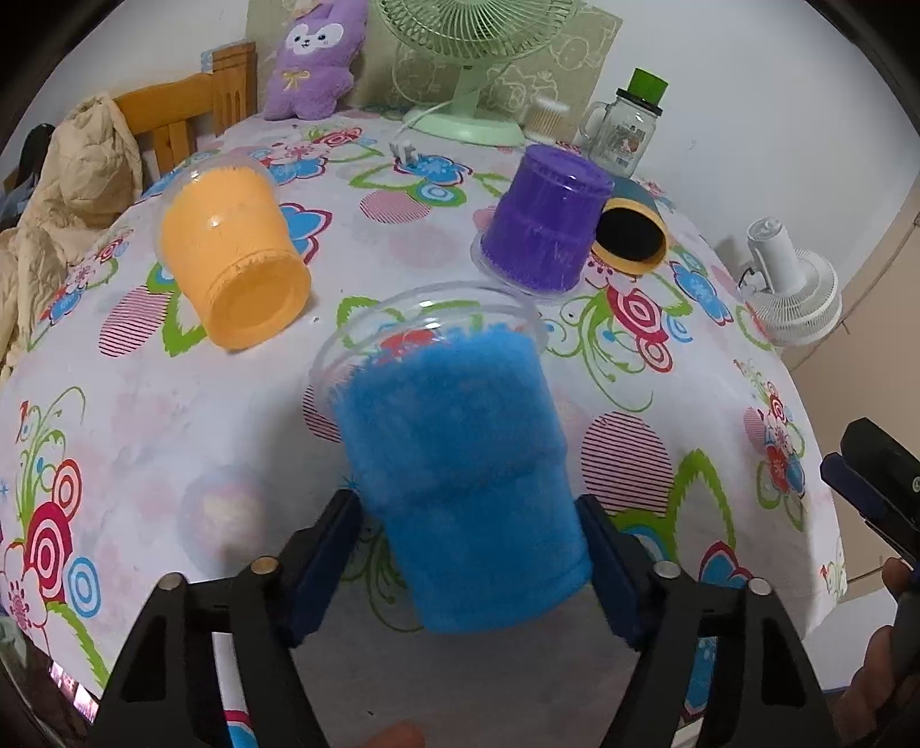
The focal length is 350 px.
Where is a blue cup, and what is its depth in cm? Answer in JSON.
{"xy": [432, 388], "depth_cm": 7.8}
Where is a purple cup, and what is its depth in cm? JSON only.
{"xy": [538, 240], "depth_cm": 17.4}
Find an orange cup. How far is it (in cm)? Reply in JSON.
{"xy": [228, 253], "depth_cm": 10.7}
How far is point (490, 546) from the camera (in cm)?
7.5
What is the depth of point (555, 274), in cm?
19.0
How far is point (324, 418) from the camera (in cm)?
13.7
